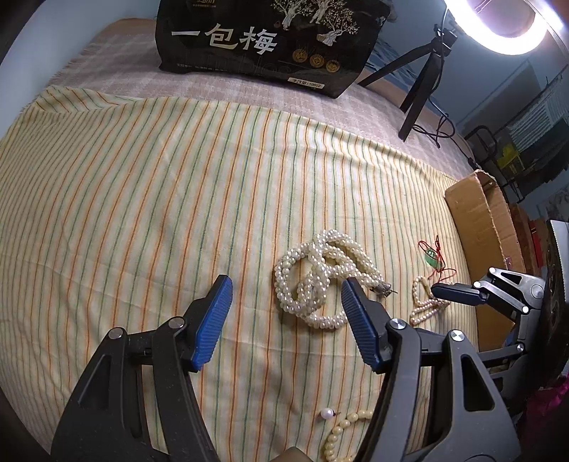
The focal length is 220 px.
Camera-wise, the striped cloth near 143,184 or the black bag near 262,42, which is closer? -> The striped cloth
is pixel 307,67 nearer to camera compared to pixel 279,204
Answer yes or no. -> No
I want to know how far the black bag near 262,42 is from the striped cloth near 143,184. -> Approx. 7.3 in
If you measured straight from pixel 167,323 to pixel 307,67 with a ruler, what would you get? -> Approx. 10.4 in
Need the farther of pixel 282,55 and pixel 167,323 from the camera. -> Pixel 282,55
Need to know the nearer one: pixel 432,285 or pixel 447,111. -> Pixel 432,285
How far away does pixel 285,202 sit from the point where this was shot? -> Approx. 6.2 in
